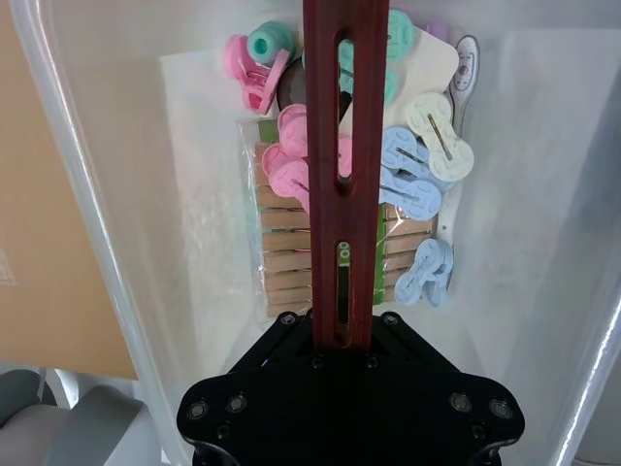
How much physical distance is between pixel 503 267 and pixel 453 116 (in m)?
0.114

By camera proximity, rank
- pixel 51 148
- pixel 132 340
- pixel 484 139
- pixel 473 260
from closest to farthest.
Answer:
pixel 132 340
pixel 484 139
pixel 473 260
pixel 51 148

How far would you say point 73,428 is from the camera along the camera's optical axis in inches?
19.58

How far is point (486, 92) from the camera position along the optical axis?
0.751 ft

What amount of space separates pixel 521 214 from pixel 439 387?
0.178 meters

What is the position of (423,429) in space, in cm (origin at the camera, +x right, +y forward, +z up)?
(3.1, 10.1, -5.2)

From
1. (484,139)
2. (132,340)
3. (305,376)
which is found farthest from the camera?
(484,139)

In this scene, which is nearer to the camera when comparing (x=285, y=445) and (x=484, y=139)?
(x=285, y=445)

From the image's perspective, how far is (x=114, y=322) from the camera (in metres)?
0.433

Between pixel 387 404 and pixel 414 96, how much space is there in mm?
169

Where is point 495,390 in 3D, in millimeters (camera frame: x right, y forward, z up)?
(55, 111, -46)

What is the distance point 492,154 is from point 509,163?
0.039 ft

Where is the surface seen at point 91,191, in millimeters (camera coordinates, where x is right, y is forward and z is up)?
(-76, 133, 15)

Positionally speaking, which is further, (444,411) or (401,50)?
(401,50)

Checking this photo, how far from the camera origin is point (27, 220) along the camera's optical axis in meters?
0.384

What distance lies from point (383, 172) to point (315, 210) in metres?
0.131

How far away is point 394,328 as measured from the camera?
0.142 m

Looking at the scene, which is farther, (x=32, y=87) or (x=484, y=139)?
(x=32, y=87)

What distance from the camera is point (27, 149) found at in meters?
0.346

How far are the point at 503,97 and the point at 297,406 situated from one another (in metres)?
0.214

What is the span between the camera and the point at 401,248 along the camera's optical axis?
0.902 ft

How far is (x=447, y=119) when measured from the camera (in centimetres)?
21.3

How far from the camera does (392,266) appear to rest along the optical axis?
280mm
